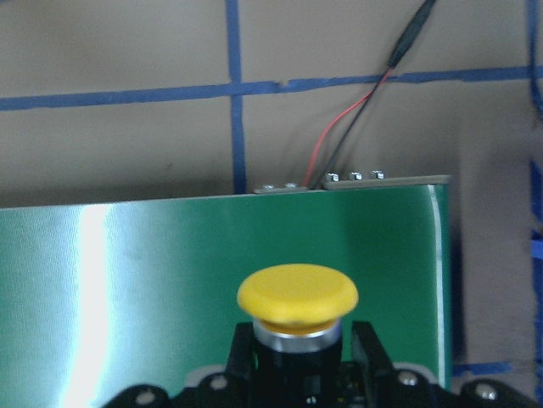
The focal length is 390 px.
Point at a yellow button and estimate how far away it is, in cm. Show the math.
Location: (294, 297)
Opposite edges: (237, 302), (357, 295)
Apparent size = sqrt((357 - 237)^2 + (302 - 295)^2) = 120 px
True size: about 4.4 cm
Distance = focal length * true size / apparent size = 390 * 4.4 / 120 = 14.3 cm
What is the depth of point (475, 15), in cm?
31.2
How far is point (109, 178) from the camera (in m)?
0.320
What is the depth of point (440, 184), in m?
0.248
